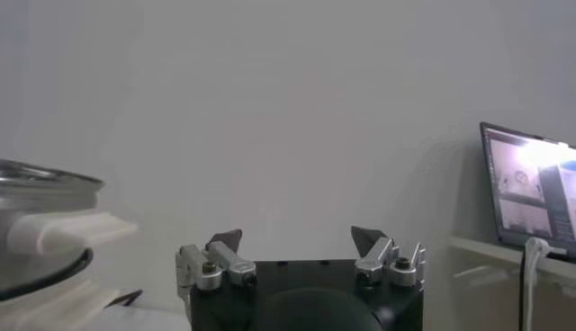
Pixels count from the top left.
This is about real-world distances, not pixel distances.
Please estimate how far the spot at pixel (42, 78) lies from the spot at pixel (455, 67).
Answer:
842 mm.
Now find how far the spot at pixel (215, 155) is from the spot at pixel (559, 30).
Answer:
909 mm.
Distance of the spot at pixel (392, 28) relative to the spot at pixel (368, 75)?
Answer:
126 mm.
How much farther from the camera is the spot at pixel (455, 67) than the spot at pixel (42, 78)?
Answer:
179 mm.
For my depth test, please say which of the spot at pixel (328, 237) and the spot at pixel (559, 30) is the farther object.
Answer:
The spot at pixel (559, 30).
